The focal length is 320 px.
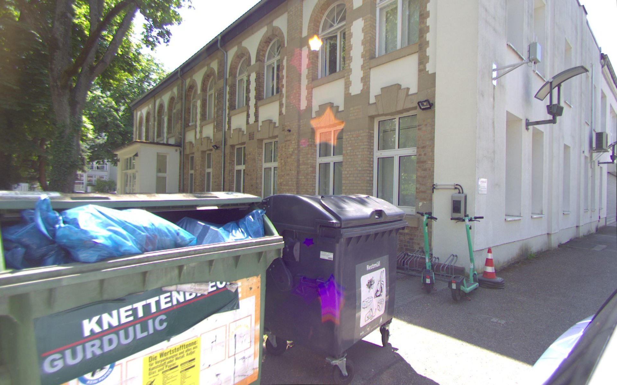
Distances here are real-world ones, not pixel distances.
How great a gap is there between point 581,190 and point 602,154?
6142mm

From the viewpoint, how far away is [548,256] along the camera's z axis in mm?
8001

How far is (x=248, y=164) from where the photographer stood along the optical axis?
11.9 metres

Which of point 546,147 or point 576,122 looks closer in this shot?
point 546,147

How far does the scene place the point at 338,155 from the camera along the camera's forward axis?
8.83 metres

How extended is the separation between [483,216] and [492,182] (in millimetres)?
1653

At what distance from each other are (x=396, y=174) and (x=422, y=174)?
0.84 meters

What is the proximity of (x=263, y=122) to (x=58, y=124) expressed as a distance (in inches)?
225

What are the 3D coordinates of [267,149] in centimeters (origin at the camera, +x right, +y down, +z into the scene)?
(-139, -140, 1190)

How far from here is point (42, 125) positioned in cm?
1161

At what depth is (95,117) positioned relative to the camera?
28.9 meters

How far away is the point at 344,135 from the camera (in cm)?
833

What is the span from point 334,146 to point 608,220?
19.9m

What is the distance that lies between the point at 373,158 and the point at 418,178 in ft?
4.67

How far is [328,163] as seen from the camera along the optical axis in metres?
9.71

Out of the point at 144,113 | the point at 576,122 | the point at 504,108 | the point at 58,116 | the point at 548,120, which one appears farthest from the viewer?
the point at 144,113

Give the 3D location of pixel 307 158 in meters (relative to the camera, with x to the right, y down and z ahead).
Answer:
(0.08, -0.86, 9.48)

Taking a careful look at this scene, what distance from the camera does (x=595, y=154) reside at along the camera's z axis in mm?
14347

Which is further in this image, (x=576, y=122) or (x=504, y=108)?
(x=576, y=122)

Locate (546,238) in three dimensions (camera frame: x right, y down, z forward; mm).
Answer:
(6805, 1346, 8967)

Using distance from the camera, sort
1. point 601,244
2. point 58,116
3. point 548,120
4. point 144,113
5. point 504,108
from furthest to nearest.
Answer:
point 144,113, point 601,244, point 58,116, point 548,120, point 504,108

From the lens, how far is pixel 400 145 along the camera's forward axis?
794cm

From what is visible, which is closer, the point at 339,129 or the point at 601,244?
the point at 339,129
